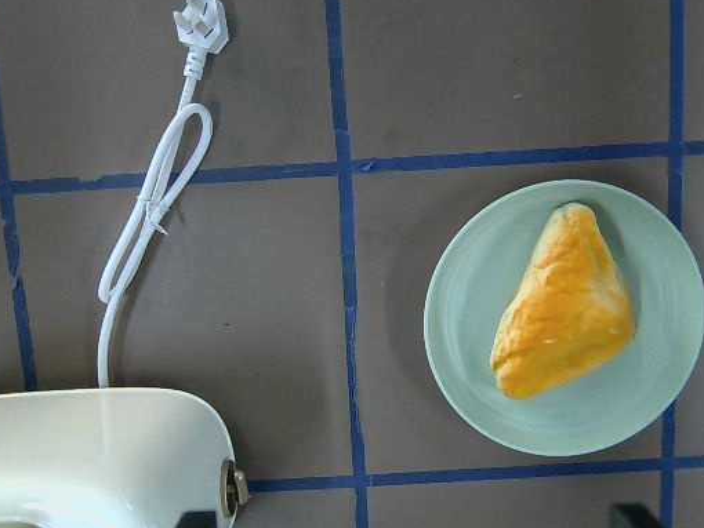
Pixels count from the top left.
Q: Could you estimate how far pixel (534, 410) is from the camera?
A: Approx. 470 mm
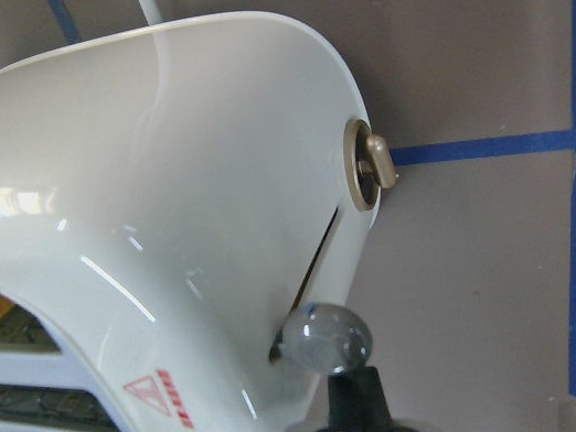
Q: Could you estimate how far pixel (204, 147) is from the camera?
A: Approx. 148 mm
